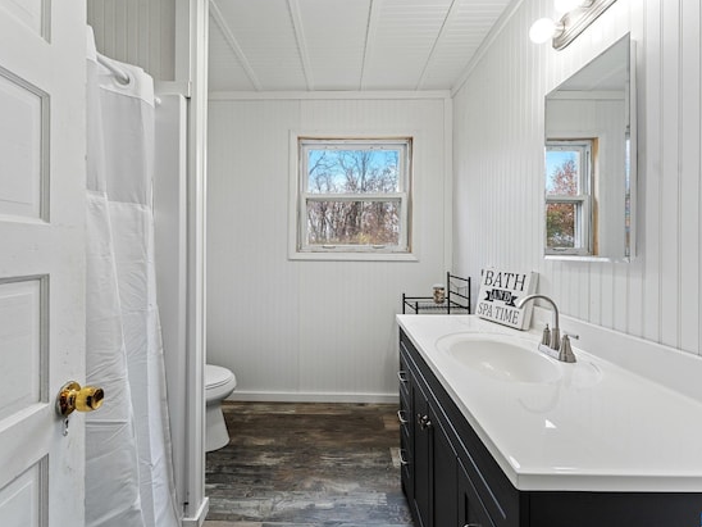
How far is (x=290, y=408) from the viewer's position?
296 cm

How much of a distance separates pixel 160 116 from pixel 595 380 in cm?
171

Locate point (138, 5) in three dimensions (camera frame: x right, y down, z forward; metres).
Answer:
(-0.86, -1.04, 1.62)

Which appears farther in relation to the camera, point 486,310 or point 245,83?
point 245,83

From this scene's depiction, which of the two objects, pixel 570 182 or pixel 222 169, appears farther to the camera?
pixel 222 169

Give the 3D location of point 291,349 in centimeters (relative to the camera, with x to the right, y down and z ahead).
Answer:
(-45, 64, 307)

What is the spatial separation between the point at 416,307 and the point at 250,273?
1248 millimetres

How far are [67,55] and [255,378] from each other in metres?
2.64

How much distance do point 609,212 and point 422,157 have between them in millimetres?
1879

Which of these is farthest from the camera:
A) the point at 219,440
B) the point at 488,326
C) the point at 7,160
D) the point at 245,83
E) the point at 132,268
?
the point at 245,83

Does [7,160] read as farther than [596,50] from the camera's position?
No

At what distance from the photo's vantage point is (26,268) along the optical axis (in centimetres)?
65

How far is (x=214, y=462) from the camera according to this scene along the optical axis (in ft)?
7.29

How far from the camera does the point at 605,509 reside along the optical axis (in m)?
0.66

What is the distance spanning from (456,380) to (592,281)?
67 centimetres

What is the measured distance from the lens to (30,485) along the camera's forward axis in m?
0.67

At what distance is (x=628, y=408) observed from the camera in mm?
920

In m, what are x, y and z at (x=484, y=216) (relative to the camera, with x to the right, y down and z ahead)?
(0.77, -0.27, 2.40)

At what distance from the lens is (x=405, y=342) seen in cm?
194

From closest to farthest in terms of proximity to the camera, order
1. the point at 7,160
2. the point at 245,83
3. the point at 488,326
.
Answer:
the point at 7,160, the point at 488,326, the point at 245,83

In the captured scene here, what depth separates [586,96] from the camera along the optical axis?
140 centimetres

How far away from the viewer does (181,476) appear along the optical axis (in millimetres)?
1675

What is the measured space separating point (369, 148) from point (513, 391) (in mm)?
2430
